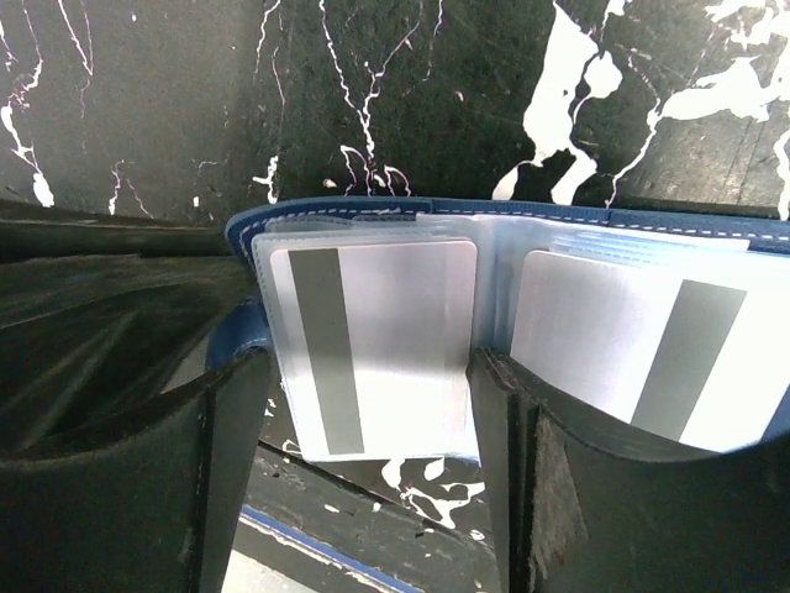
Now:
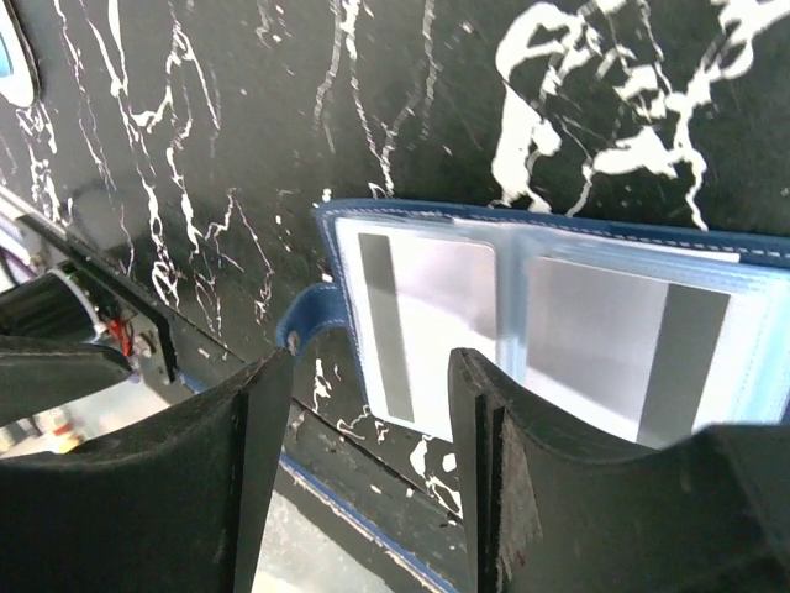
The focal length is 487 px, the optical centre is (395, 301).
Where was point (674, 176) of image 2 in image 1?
[765, 120]
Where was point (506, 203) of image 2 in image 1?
[538, 163]
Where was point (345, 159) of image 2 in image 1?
[303, 114]
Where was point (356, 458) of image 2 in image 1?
[305, 480]
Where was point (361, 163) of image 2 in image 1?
[328, 119]
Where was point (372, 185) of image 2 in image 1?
[345, 149]
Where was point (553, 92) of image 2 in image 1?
[621, 12]
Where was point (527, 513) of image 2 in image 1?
on the gripper
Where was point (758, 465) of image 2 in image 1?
on the gripper
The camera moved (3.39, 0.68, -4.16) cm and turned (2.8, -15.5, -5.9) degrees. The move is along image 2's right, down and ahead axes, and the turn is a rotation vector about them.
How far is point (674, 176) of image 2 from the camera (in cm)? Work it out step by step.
In image 1: (765, 120)
Lens distortion: small
Without the rotation = (765, 120) rotated by (-2.8, 15.5, 5.9) degrees = (1047, 152)
Parallax in x = 1047 - 674 = 373 px
Pixels from centre = 1047 - 395 = 652 px
Depth = (focal length * move right - pixels from centre * move ahead) / parallax = (487 * 3.39 - 652 * (-4.16)) / 373 = (1650.93 - (-2712.32)) / 373 = 4363.25 / 373 = 11.7 cm
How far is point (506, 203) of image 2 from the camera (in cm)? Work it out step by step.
In image 1: (538, 163)
Lens distortion: small
Without the rotation = (538, 163) rotated by (-2.8, 15.5, 5.9) degrees = (709, 196)
Parallax in x = 709 - 506 = 203 px
Pixels from centre = 709 - 395 = 314 px
Depth = (focal length * move right - pixels from centre * move ahead) / parallax = (487 * 3.39 - 314 * (-4.16)) / 203 = (1650.93 - (-1306.24)) / 203 = 2957.17 / 203 = 14.6 cm
